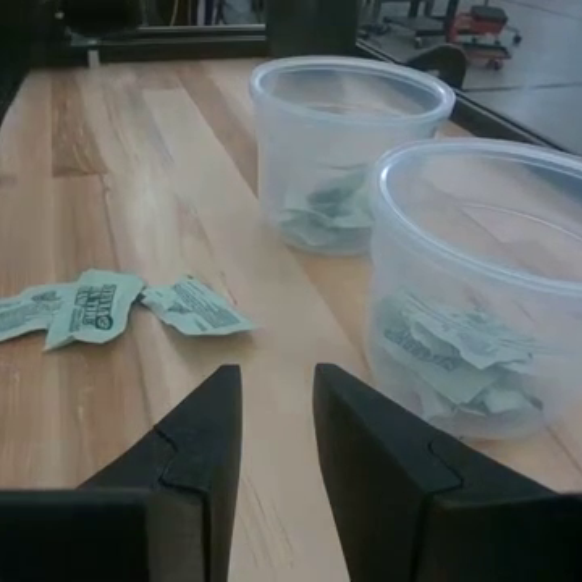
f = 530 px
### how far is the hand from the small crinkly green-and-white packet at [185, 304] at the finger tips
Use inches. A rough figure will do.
6

